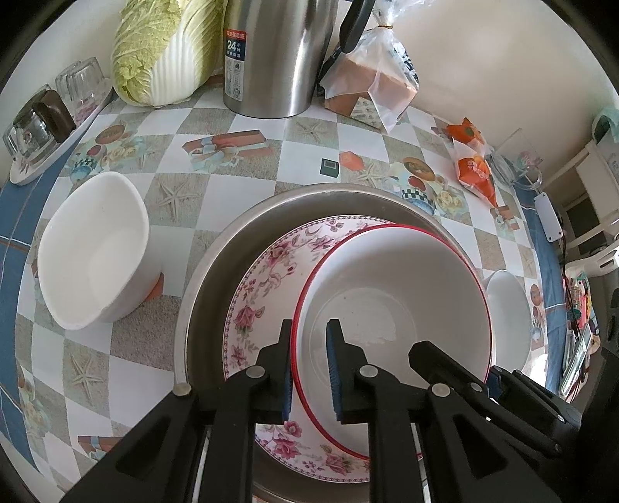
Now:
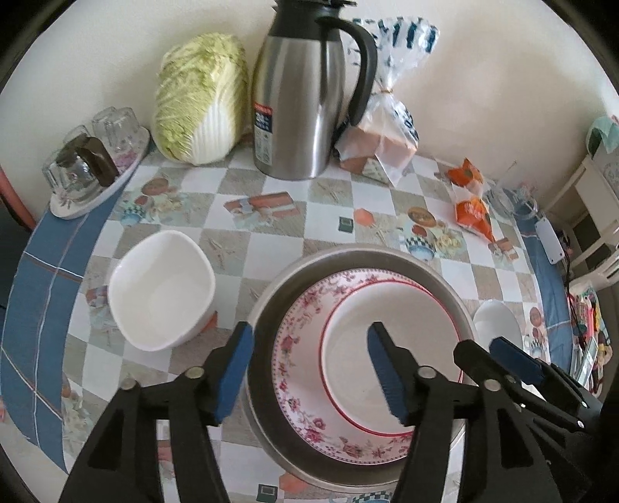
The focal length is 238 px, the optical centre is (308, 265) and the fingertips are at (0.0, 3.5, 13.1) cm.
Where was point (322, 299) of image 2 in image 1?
[296, 254]
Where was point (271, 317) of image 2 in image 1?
[222, 281]
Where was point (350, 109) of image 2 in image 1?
[340, 39]
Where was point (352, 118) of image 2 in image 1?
[342, 47]
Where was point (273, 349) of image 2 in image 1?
[224, 328]
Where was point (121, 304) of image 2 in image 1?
[50, 271]
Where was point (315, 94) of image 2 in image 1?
[300, 16]
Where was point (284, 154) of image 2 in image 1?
[257, 88]
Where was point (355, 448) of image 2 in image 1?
[342, 460]
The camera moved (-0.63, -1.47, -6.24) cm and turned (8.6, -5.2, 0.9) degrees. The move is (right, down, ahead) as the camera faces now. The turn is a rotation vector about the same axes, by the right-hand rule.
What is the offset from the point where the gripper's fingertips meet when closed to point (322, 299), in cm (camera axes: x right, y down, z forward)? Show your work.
Match in image 1: (296, 254)
Lens distortion: small
Without the rotation = (296, 254) rotated by (-8.6, 5.2, -0.9) degrees = (318, 290)
Shift in y = 290 - 299 = -9 px, too small to triangulate
Depth ~ 22.1 cm
Right of the camera = (x - centre x) * depth / focal length = (322 - 308) * 22.1 / 238 = 1.3 cm
Down from the camera = (y - centre y) * depth / focal length = (299 - 265) * 22.1 / 238 = 3.2 cm
Offset = (right, down, depth) - fingertips = (1.3, 3.2, 22.1) - (0.0, 3.5, 13.1) = (1.3, -0.3, 9.0) cm
Between the fingers? no
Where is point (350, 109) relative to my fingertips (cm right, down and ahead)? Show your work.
Match in image 1: (340, 39)
Lens distortion: too large to triangulate
Depth ~ 22.6 cm
Right of the camera ~ 4.8 cm
Down from the camera ~ -17.9 cm
Offset = (right, down, depth) - fingertips = (4.8, -17.9, 22.6) - (0.0, 3.5, 13.1) = (4.8, -21.4, 9.5) cm
Between the fingers? no
